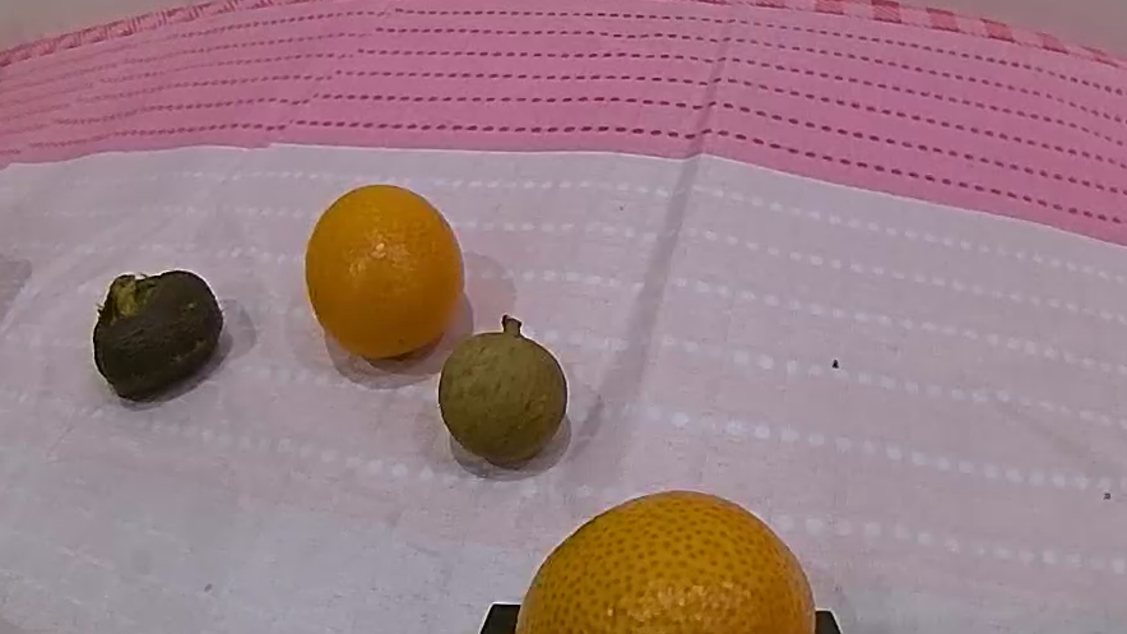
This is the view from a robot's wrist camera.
[INFO] which nearer the pink strip @ (x=866, y=93) vs the small green-brown fruit @ (x=497, y=387): The small green-brown fruit
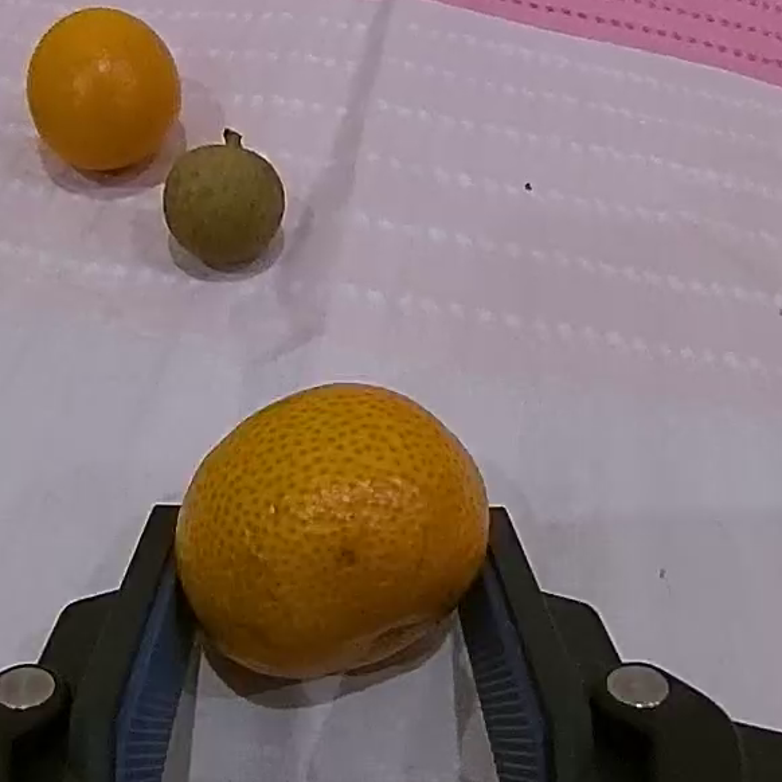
[INFO] which nearer the small green-brown fruit @ (x=225, y=203) vs the orange @ (x=336, y=519): The orange
